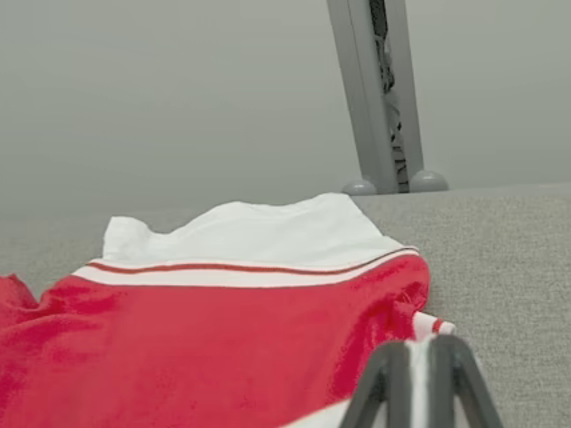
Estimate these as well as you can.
The distance between the lens and the spot at [518, 84] is 57.0 centimetres.
Of the spot at [467, 320] and the spot at [419, 67], the one sitting further away is the spot at [419, 67].
The spot at [467, 320] and the spot at [500, 172] are 40.3 centimetres apart.
Weighing the spot at [543, 83] against the spot at [472, 202] for camera distance, the nearer is the spot at [472, 202].
The z-distance from the camera to the spot at [500, 172] is 62.3 centimetres.
